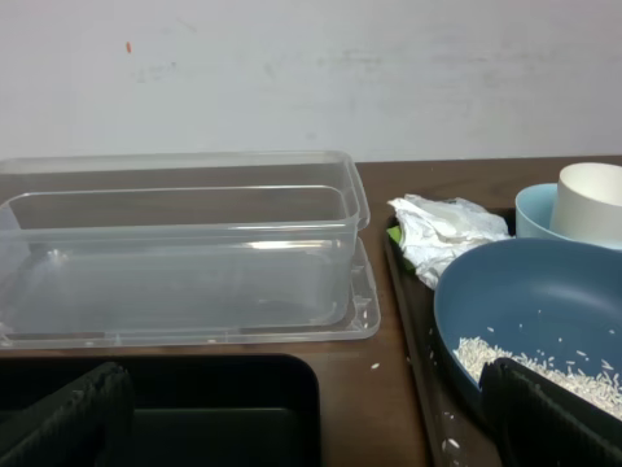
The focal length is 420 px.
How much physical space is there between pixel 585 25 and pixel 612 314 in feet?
1.332

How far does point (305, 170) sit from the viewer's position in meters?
0.368

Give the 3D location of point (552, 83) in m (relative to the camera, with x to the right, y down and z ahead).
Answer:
(0.326, -0.202, 0.569)

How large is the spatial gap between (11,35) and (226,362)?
1.717 ft

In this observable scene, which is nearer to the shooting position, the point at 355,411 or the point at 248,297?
the point at 355,411

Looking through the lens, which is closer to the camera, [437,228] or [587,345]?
[587,345]

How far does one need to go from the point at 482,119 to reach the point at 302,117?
0.828 feet

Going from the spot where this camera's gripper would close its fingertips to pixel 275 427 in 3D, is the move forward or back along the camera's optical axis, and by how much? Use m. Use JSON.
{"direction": "forward", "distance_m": 0.163}

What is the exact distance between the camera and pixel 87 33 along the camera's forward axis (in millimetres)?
513

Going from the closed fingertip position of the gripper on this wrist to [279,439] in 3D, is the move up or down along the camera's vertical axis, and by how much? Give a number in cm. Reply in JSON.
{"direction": "down", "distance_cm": 9.0}

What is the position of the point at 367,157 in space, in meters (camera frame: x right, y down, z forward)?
(0.082, -0.110, 0.613)

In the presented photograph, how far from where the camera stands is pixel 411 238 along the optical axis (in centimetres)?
36.8

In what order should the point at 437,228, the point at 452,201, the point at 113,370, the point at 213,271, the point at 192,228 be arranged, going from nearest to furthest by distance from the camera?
the point at 113,370
the point at 192,228
the point at 213,271
the point at 437,228
the point at 452,201

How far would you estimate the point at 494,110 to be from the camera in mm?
585

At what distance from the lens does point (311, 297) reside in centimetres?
30.8

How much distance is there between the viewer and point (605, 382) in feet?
0.913

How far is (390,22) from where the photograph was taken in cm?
52.3

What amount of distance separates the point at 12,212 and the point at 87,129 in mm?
240

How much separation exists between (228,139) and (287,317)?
1.140 feet

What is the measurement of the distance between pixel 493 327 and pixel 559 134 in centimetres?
41.7

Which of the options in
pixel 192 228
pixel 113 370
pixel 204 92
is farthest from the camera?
pixel 204 92

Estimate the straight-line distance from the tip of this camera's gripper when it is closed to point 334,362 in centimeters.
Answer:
21.7

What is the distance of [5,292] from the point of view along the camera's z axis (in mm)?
298

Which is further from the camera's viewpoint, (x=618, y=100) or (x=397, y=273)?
(x=618, y=100)

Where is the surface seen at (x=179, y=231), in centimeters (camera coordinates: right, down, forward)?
(-8.3, -0.1, 26.6)

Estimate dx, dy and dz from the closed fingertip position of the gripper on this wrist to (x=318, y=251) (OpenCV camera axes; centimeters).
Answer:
(0.7, -2.2, 18.5)

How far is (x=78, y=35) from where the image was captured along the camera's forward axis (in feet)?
1.686
